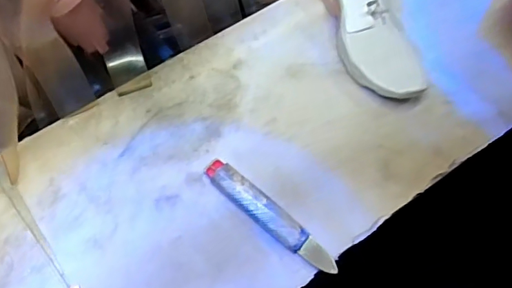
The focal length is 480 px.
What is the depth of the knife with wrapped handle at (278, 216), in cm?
49.1
